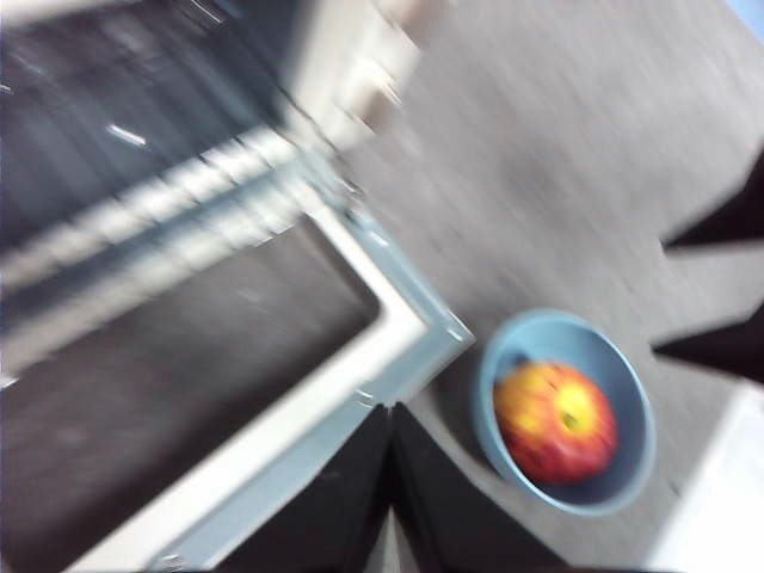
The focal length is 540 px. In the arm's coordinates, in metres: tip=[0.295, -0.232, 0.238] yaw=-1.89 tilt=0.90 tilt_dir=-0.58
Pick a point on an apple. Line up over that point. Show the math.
Apple: pixel (555, 418)
Where the gripper would land: (274, 517)
Gap right in the image ≈ 0.151 m
Gap up in the image ≈ 0.052 m
Image right, in the arm's axes = (cos(yaw), sin(yaw)) = (cos(-1.89), sin(-1.89)) = (-0.314, -0.949)
Image up, in the arm's axes = (-sin(yaw), cos(yaw)) = (0.949, -0.314)
Move = gap right * image right + gap up * image up = 0.151 * (-0.314, -0.949) + 0.052 * (0.949, -0.314) = (0.002, -0.160) m
New position = tip + move = (0.295, -0.232) + (0.002, -0.160) = (0.297, -0.392) m
Length of the move = sqrt(0.002^2 + (-0.160)^2) = 0.160 m
Lined up already (within 0.02 m)? 0.160 >= 0.02, so no
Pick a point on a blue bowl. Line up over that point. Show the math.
Blue bowl: pixel (540, 334)
Where the gripper would land: (274, 517)
Gap right in the image ≈ 0.164 m
Gap up in the image ≈ 0.116 m
Image right, in the arm's axes = (cos(yaw), sin(yaw)) = (cos(-1.89), sin(-1.89)) = (-0.314, -0.949)
Image up, in the arm's axes = (-sin(yaw), cos(yaw)) = (0.949, -0.314)
Move = gap right * image right + gap up * image up = 0.164 * (-0.314, -0.949) + 0.116 * (0.949, -0.314) = (0.059, -0.192) m
New position = tip + move = (0.295, -0.232) + (0.059, -0.192) = (0.354, -0.424) m
Length of the move = sqrt(0.059^2 + (-0.192)^2) = 0.201 m
Lined up already (within 0.02 m)? 0.201 >= 0.02, so no
